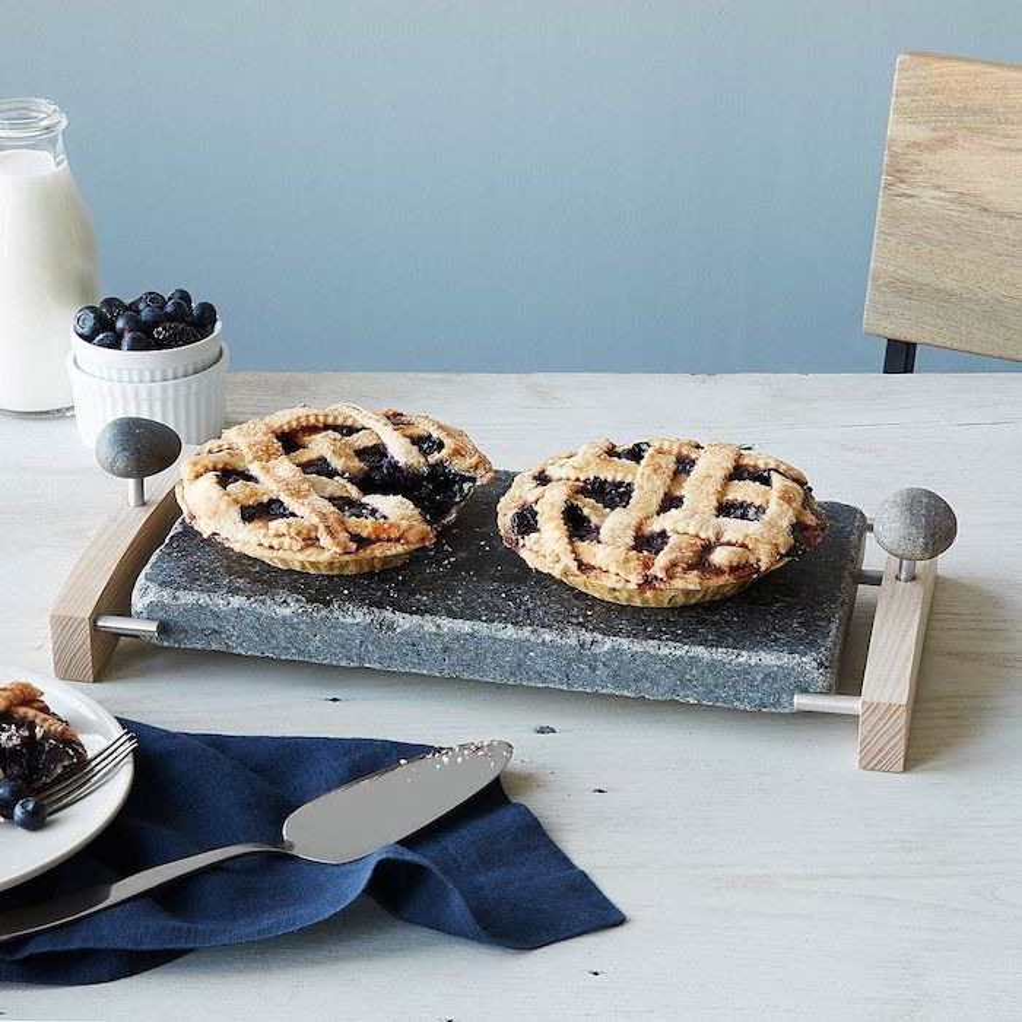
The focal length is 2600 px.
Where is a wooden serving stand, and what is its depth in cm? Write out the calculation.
Location: (152, 523)
Opposite edges: (64, 581), (919, 669)
Span in the image = √((919 - 64)² + (669 - 581)²) = 860 px
True span ≈ 40.5 cm
Depth = focal length × true span / span in the image = 2600 × 40.5 / 860 = 122.4 cm
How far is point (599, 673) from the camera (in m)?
1.204
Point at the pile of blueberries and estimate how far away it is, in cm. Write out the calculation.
Location: (146, 321)
Opposite edges: (75, 326), (215, 319)
Span in the image = √((215 - 75)² + (326 - 319)²) = 140 px
True span ≈ 8.0 cm
Depth = focal length × true span / span in the image = 2600 × 8.0 / 140 = 148.6 cm
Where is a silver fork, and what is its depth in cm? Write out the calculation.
Location: (86, 774)
Opposite edges: (45, 805), (137, 739)
Span in the image = √((137 - 45)² + (805 - 739)²) = 113 px
True span ≈ 4.9 cm
Depth = focal length × true span / span in the image = 2600 × 4.9 / 113 = 112.7 cm
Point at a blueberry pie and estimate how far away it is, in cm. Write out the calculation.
Location: (659, 519)
Opposite edges: (498, 521), (822, 519)
Span in the image = √((822 - 498)² + (521 - 519)²) = 324 px
True span ≈ 15.4 cm
Depth = focal length × true span / span in the image = 2600 × 15.4 / 324 = 123.6 cm
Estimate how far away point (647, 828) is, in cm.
113.2
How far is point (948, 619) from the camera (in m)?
1.301
